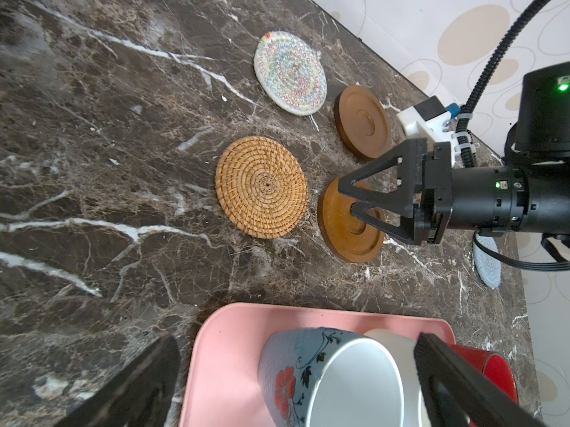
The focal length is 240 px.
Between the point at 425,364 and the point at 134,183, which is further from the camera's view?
the point at 134,183

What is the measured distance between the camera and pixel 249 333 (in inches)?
8.84

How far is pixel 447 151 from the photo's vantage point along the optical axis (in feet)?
0.673

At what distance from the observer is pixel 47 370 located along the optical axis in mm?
165

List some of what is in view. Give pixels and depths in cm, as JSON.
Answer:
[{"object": "rattan coaster", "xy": [261, 187], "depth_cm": 25.8}]

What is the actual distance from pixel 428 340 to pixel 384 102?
41.3 centimetres

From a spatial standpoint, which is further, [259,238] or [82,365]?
[259,238]

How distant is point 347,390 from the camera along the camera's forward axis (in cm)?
19.4

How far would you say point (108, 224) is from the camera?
0.195 meters

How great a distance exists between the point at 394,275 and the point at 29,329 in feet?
1.207

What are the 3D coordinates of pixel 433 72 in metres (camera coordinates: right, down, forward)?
(0.311, -0.276, 0.485)

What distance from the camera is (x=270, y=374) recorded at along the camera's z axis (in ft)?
0.593

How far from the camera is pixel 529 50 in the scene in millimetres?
418

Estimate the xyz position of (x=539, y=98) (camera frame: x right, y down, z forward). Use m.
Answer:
(0.196, -0.083, 0.174)

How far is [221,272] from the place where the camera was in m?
0.227

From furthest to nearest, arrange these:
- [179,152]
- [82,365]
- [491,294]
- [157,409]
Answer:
[491,294], [179,152], [82,365], [157,409]

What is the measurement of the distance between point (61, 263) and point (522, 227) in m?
0.362

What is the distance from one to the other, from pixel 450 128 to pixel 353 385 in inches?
10.16
